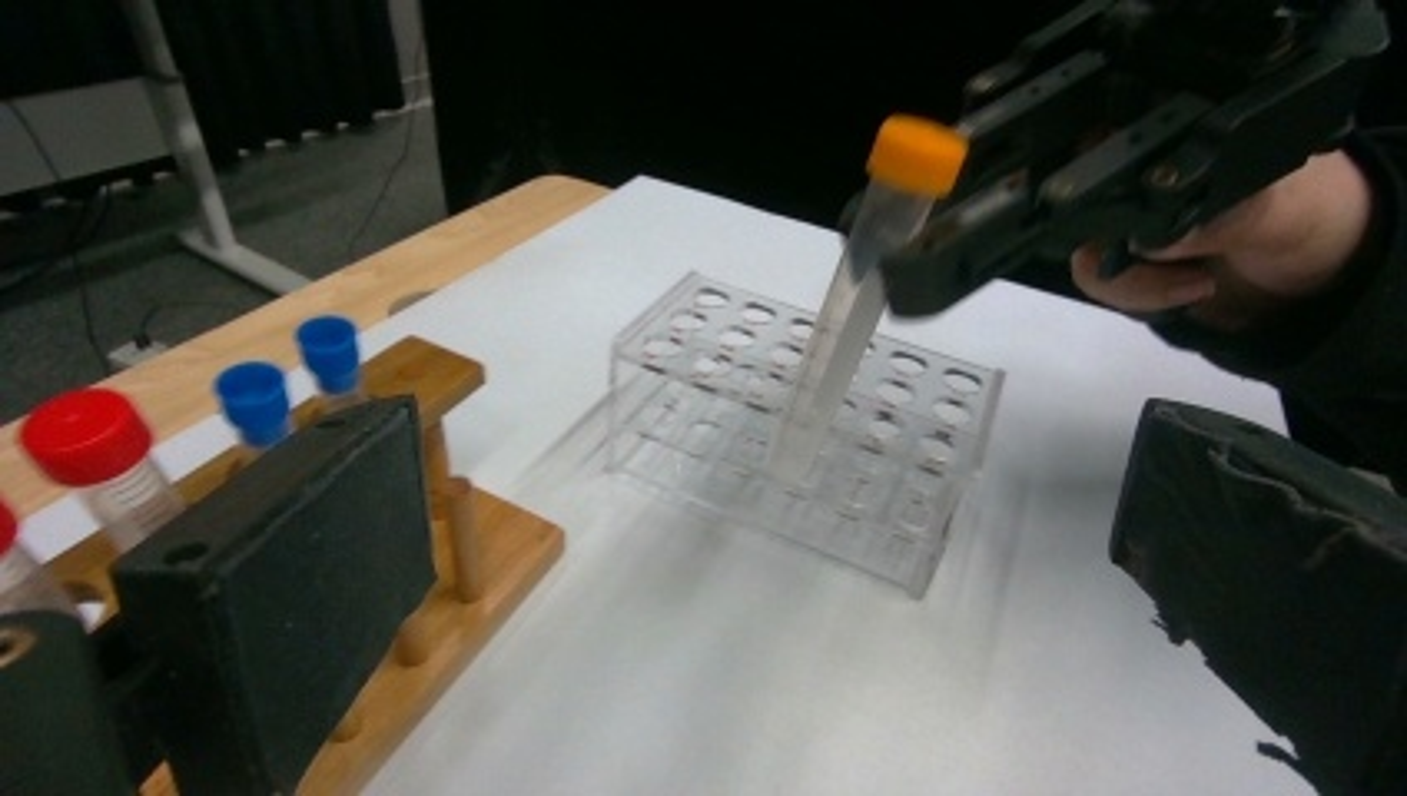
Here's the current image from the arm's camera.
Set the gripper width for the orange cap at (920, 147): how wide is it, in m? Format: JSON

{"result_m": 0.019}

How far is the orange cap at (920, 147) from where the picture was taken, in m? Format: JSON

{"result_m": 0.165}

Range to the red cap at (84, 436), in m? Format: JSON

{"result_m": 0.150}

